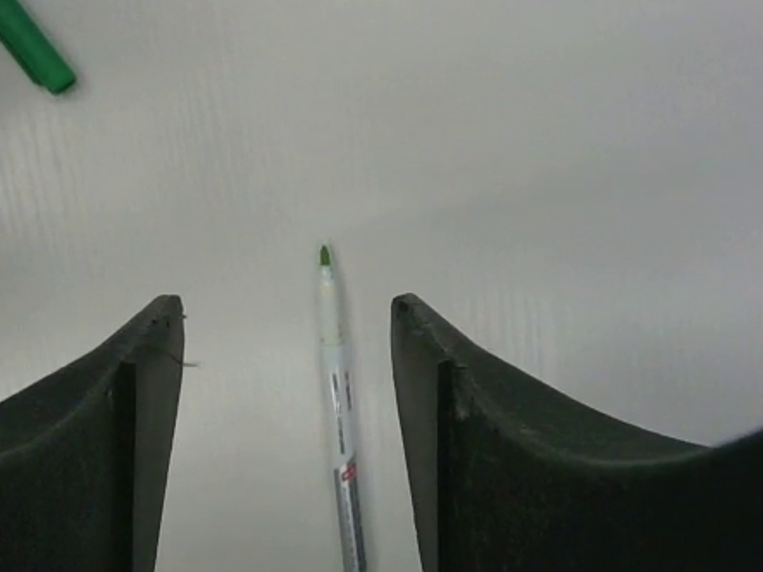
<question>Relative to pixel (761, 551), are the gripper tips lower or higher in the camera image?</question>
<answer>higher</answer>
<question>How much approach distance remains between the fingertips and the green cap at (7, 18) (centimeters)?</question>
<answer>12.3</answer>
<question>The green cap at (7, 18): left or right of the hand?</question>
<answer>left</answer>
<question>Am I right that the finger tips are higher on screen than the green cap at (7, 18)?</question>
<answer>no</answer>
